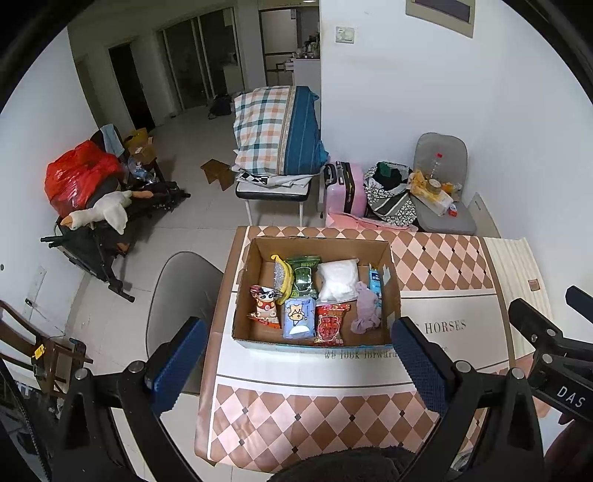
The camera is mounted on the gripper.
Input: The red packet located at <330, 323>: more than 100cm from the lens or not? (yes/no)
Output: No.
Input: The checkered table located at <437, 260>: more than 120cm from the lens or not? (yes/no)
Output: No.
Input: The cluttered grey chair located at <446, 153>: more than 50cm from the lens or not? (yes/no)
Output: Yes.
